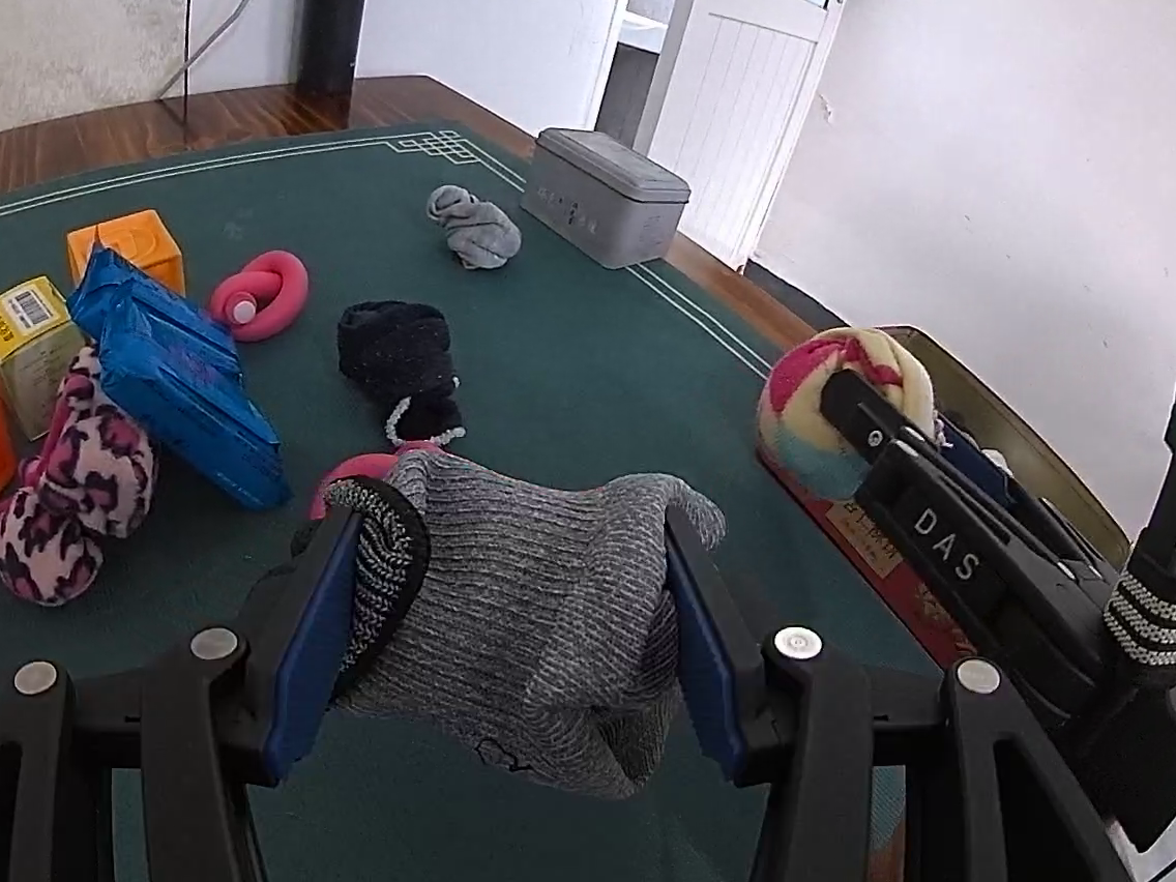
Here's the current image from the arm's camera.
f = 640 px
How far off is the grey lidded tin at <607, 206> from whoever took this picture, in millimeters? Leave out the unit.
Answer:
444
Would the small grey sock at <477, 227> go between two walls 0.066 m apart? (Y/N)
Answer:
Y.
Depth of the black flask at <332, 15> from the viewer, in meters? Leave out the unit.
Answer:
0.604
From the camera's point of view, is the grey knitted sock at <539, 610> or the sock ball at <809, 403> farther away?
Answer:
sock ball
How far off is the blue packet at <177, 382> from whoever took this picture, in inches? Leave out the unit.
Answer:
7.8
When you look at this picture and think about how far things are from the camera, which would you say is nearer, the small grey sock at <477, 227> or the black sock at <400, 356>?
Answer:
black sock
